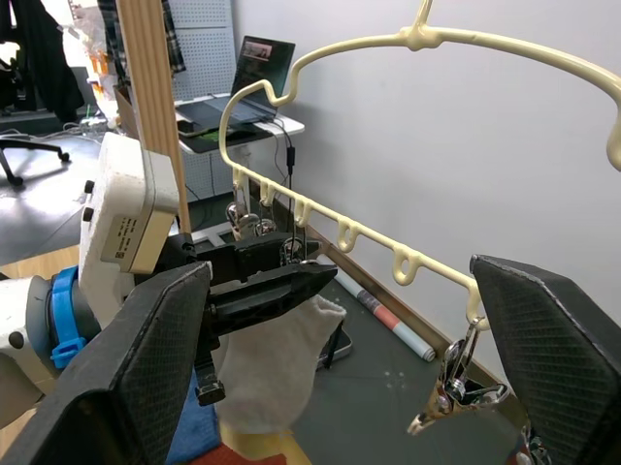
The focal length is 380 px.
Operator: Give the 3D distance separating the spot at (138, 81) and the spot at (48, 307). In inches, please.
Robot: 13.1
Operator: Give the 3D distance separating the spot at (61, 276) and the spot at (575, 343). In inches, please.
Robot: 7.8
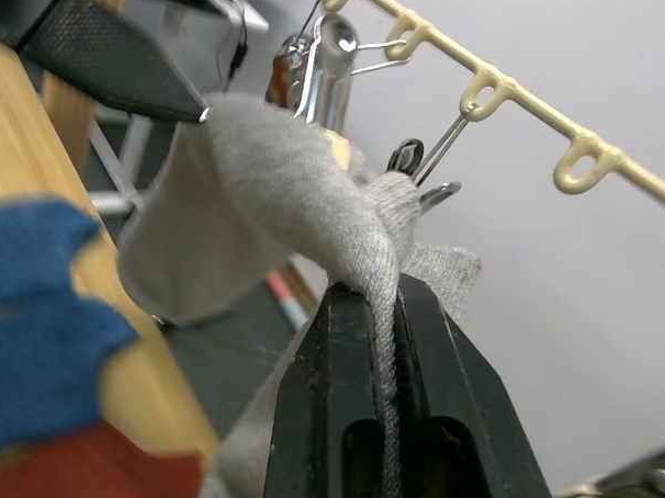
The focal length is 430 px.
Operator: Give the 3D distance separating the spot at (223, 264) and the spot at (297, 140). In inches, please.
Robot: 3.5
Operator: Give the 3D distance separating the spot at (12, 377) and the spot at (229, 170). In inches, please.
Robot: 7.8
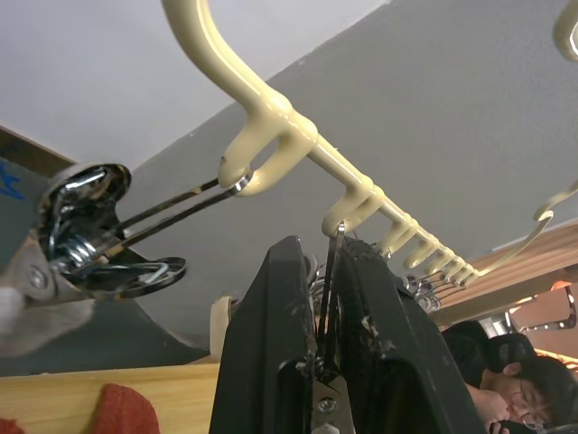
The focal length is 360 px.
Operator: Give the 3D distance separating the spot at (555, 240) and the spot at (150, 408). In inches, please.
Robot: 18.9
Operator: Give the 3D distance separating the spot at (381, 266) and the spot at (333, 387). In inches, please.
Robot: 1.1
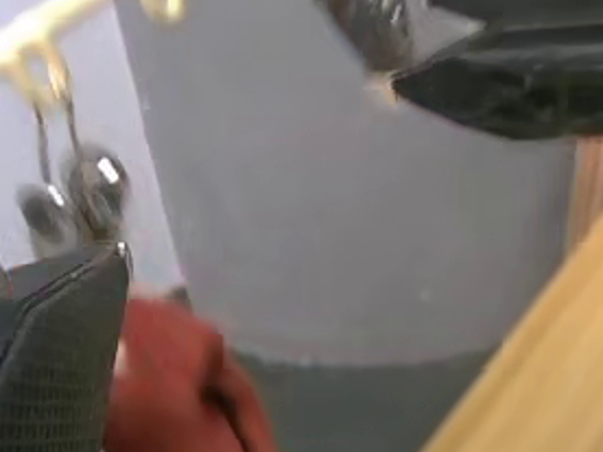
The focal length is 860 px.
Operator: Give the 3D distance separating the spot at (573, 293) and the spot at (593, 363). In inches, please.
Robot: 1.9
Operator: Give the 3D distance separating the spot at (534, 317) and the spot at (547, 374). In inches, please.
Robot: 1.4
